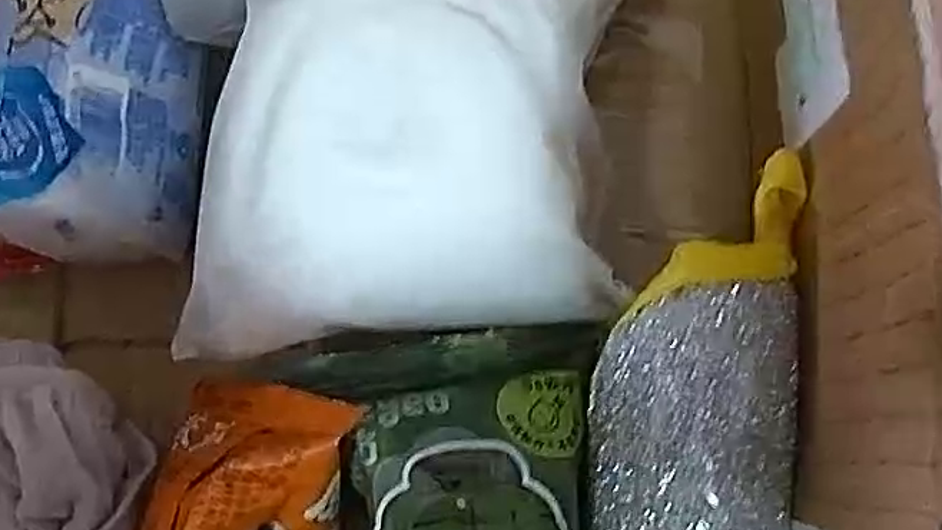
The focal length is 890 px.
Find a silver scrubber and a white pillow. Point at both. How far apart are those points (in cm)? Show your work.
Silver scrubber: pixel (690, 510), depth ≈ 19.0 cm
White pillow: pixel (404, 138), depth ≈ 18.0 cm
Difference across the image ≈ 10.0 cm
Depth difference = 19.0 - 18.0 = 1.0 cm
Distance = √(difference across the image² + depth difference²) = √(10.0² + 1.0²) = 10.0 cm
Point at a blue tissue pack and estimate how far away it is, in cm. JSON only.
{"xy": [90, 83], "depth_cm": 19.4}
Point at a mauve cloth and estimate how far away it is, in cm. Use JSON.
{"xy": [47, 526], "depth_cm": 20.3}
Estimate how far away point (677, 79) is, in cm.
23.6
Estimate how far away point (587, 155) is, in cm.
19.2
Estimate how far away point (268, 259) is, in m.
0.189
